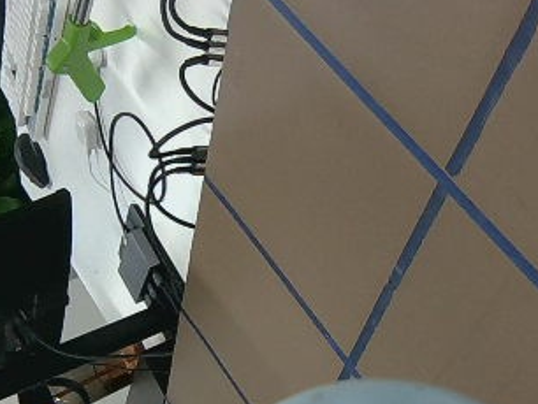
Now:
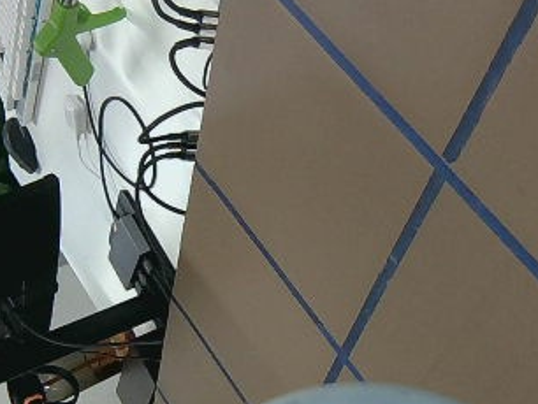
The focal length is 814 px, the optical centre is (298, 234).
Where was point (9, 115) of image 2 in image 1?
[21, 130]
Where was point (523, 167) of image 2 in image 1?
[523, 180]
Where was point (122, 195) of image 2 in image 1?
[132, 209]
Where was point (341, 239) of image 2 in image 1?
[348, 251]
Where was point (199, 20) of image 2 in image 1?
[208, 38]
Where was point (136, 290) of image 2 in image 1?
[145, 303]
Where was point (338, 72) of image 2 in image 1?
[344, 89]
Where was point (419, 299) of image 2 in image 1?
[424, 309]
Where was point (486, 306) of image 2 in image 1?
[489, 316]
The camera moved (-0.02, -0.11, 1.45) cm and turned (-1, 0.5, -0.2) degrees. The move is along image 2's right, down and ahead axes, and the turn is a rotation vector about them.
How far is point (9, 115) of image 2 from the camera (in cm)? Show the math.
Match in image 1: (21, 130)
Lens distortion: small
With the camera's turn undone = (21, 130) rotated by (1, -0.5, 0.2) degrees = (13, 114)
Disparity in x = 13 - 9 = 4 px, too small to triangulate
Depth ~ 144.2 cm
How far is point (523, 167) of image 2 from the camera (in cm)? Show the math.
Match in image 1: (523, 180)
Lens distortion: small
With the camera's turn undone = (523, 180) rotated by (1, -0.5, 0.2) degrees = (516, 167)
Disparity in x = 516 - 523 = -7 px, too small to triangulate
Depth ~ 44.6 cm
